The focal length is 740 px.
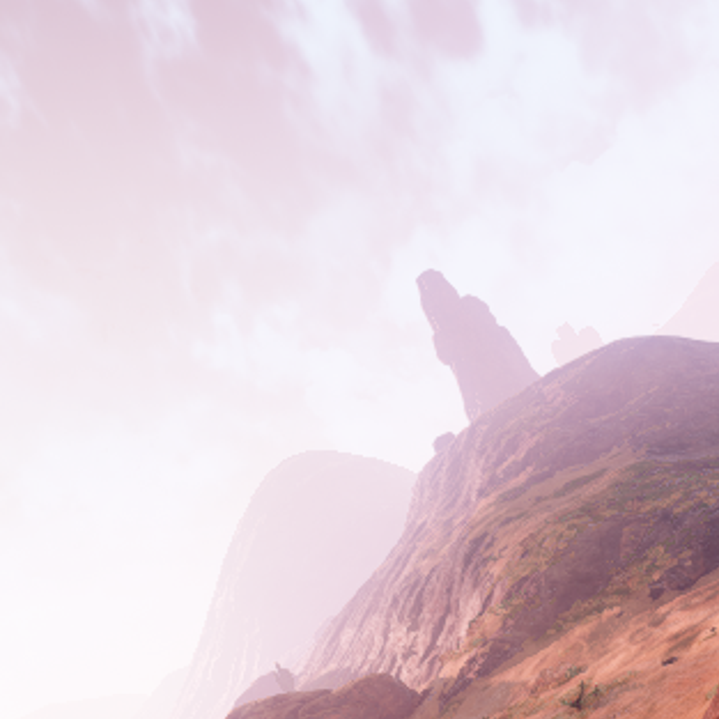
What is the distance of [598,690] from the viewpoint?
61.5 ft

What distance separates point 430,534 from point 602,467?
2503 centimetres

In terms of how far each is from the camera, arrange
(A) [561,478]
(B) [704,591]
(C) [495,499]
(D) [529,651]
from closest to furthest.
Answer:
(B) [704,591] < (D) [529,651] < (A) [561,478] < (C) [495,499]

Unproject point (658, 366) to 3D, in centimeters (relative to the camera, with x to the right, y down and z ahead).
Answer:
(3077, 97, 7285)

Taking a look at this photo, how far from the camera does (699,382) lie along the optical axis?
221 feet

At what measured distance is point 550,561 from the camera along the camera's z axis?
1481 inches

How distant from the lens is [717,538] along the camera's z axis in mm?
33298

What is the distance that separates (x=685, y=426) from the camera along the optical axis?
194 ft

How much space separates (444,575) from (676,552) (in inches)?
983

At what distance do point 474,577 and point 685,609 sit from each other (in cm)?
2261

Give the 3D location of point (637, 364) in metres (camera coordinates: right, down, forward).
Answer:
(30.04, 0.80, 76.64)

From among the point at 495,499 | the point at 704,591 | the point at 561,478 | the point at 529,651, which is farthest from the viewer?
the point at 495,499

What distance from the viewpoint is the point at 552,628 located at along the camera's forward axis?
32297mm

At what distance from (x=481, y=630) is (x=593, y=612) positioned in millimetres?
6703

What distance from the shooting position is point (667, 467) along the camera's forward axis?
4698 centimetres

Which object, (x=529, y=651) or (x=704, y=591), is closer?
(x=704, y=591)

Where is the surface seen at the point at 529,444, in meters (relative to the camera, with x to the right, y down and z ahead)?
(17.05, 8.67, 70.64)

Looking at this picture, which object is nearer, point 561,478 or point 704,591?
point 704,591

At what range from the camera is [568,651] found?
27469 millimetres

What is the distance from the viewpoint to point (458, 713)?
29.3m

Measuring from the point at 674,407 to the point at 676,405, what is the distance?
50cm

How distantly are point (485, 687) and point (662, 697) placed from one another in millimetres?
16106
